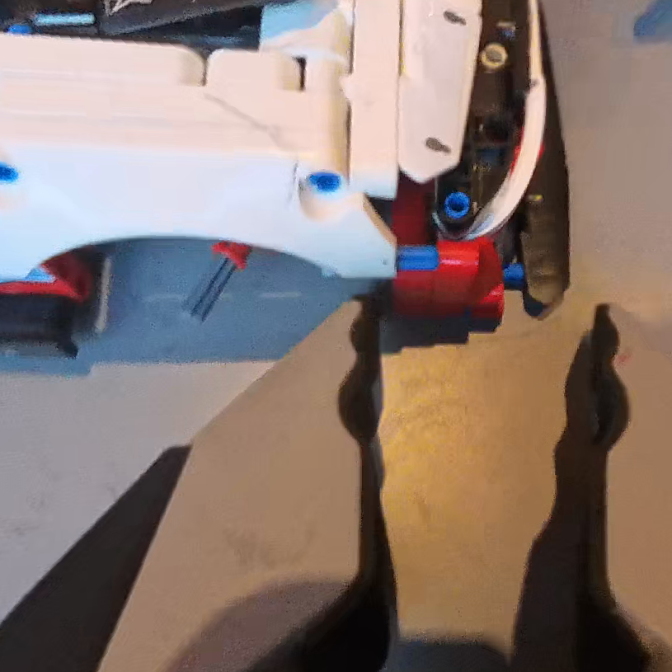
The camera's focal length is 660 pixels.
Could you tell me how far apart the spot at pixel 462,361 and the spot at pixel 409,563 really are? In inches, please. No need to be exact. 2
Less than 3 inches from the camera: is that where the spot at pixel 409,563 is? Nope
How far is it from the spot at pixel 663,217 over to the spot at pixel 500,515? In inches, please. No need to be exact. 3
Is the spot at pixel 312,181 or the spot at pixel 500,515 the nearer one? spot at pixel 312,181
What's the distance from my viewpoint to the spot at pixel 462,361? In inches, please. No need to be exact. 6
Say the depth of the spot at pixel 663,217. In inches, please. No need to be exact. 6
